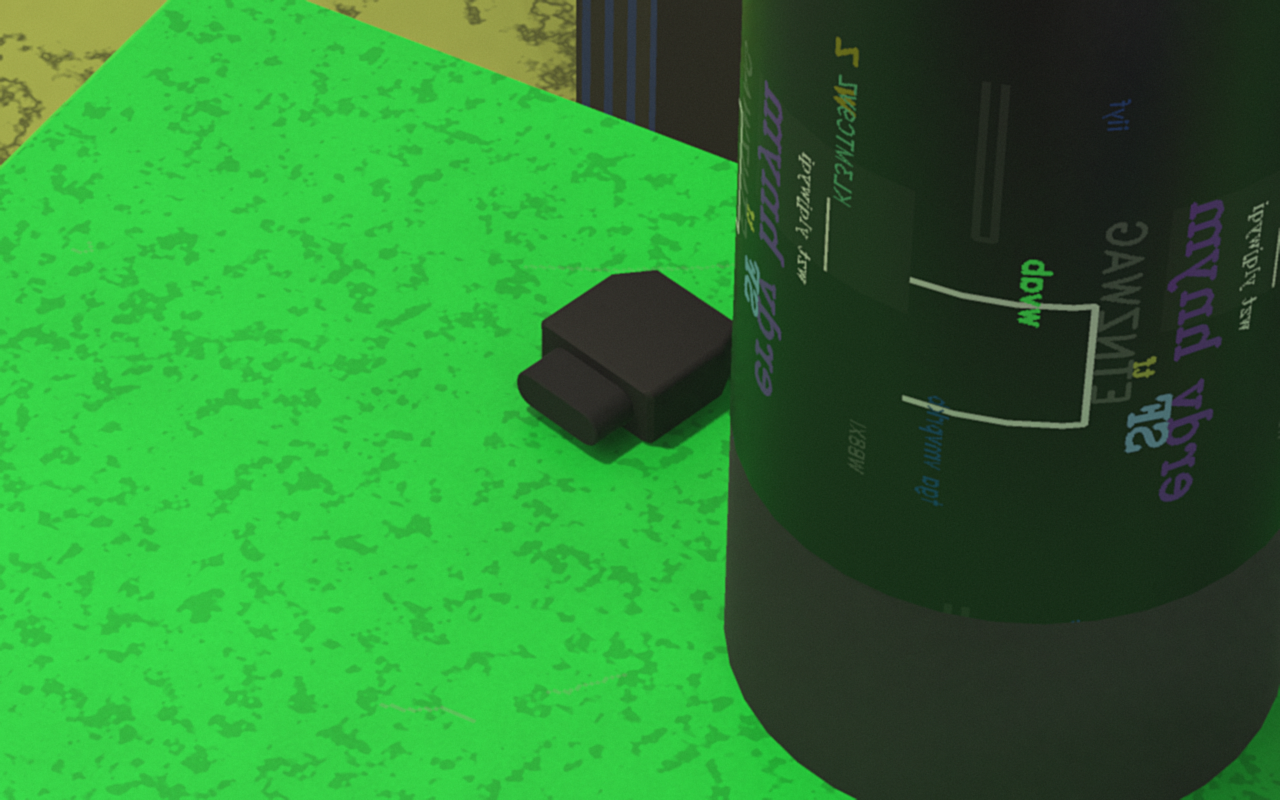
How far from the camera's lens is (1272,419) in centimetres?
65.0

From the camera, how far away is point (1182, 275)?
62.0 centimetres

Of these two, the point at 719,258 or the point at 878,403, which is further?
the point at 719,258

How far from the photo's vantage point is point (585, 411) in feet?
2.40

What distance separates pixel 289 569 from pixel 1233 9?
0.18m

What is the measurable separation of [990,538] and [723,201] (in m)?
0.14

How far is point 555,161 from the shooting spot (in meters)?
0.78

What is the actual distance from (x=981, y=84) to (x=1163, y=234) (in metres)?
0.03

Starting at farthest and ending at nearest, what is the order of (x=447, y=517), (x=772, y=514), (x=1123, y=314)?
(x=447, y=517), (x=772, y=514), (x=1123, y=314)

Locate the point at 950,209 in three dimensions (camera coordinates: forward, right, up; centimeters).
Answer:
(61.3, 3.6, 2.2)

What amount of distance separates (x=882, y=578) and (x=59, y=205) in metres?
0.17

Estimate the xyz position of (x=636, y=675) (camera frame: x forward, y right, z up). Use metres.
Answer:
(0.705, 0.000, -0.037)

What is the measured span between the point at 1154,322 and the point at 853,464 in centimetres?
4.6

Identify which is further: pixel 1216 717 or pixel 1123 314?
pixel 1216 717

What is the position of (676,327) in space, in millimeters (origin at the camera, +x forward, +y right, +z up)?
(740, 5, 10)

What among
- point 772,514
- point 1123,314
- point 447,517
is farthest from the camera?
point 447,517

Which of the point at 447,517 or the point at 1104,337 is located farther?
the point at 447,517

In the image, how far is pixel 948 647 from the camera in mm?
663

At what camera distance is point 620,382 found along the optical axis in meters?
0.73

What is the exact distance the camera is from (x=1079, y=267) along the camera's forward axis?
0.62m

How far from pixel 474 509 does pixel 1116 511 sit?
0.12 meters

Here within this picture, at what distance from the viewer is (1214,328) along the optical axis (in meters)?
0.63

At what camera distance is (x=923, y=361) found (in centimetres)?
63.1
